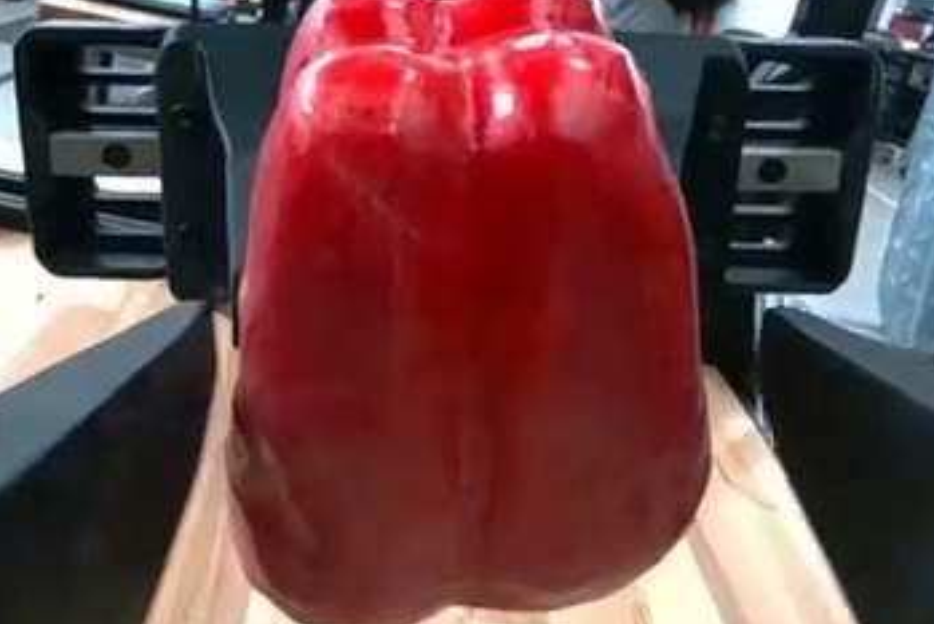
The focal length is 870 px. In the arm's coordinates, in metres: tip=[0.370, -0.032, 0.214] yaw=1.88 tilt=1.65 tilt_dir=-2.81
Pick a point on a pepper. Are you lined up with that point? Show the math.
Pepper: at (461, 269)
Going straight down, the gripper lands: below the picture
Offset right in the picture ≈ -0.009 m
Offset up in the picture ≈ -0.019 m, after correcting for the viewing angle (in raw pixels, the point is above the landing spot)
Picture right, in the arm's axes = (cos(yaw), sin(yaw)) = (cos(1.88), sin(1.88)) = (-0.304, 0.953)
Picture up, in the arm's axes = (-sin(yaw), cos(yaw)) = (-0.953, -0.304)
Move = offset right × picture right + offset up × picture up = -0.009 × (-0.304, 0.953) + (-0.019) × (-0.953, -0.304) = (0.021, -0.003) m
Target = tip + move = (0.370, -0.032) + (0.021, -0.003) = (0.391, -0.035) m
Distance to move = √(0.021² + (-0.003)²) = 0.021 m
Lined up (within 0.02 m)? 0.021 ≥ 0.02, so no
